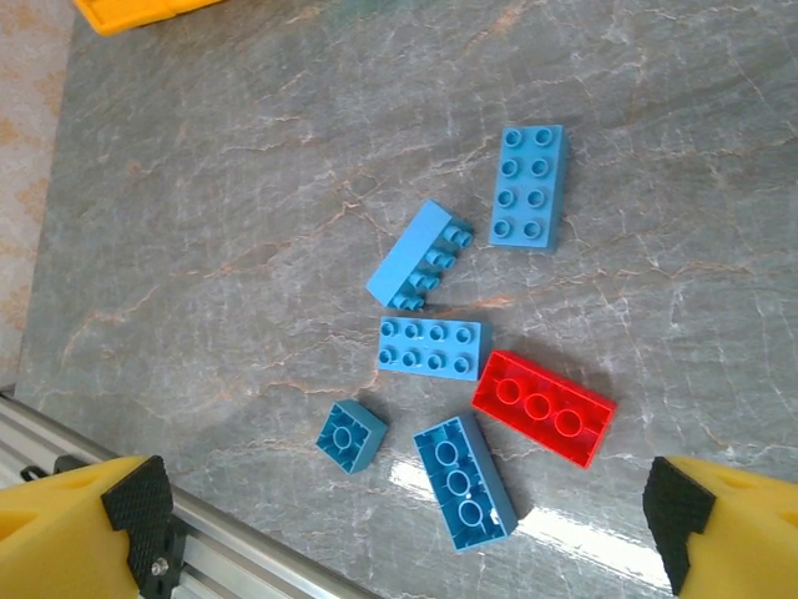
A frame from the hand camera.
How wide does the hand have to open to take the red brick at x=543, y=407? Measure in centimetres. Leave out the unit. 3.4
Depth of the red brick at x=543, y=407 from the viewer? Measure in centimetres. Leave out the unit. 24.4
